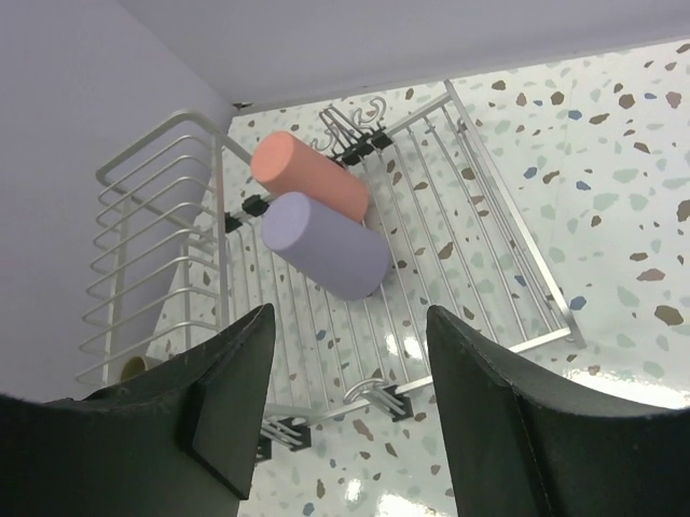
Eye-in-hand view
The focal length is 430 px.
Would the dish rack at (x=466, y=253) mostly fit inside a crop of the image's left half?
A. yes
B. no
B.
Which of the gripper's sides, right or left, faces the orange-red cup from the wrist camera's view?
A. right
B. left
B.
